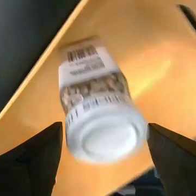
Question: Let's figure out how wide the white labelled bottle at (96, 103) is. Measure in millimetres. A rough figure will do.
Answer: 40 millimetres

